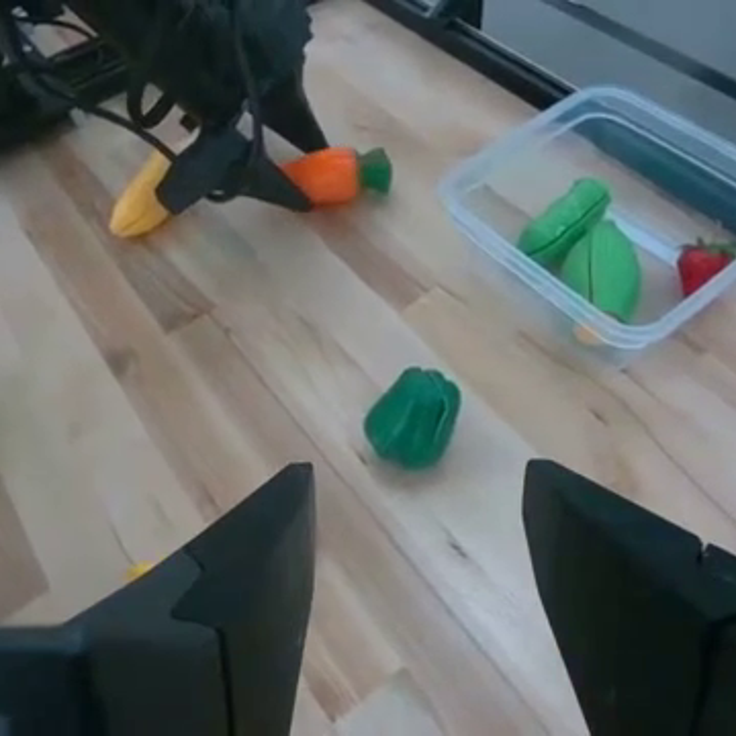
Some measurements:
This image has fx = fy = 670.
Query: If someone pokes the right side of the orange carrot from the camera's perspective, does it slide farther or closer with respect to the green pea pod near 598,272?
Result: Farther.
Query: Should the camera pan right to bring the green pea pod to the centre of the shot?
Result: Yes.
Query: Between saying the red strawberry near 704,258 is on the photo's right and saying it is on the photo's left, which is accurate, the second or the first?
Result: The first.
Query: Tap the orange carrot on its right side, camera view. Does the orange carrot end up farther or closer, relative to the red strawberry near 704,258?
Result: Farther.
